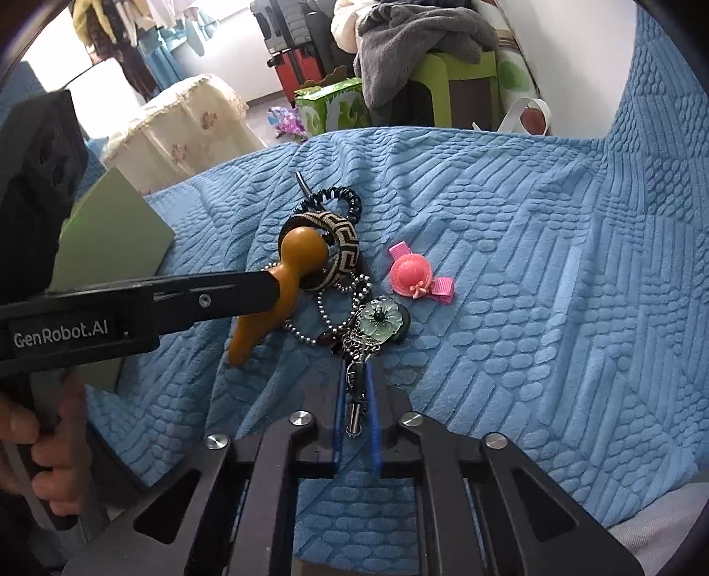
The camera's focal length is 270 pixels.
the spot at pixel (x=283, y=293) depth from viewpoint:
13.5cm.
estimated depth of the small metal pendant at (x=355, y=395):
11.8cm.
sensor-to-spot at pixel (x=286, y=73) distance:
110.4cm.
deeper object, the spot at pixel (x=433, y=266) vs the spot at pixel (x=167, y=96):
The spot at pixel (x=167, y=96).
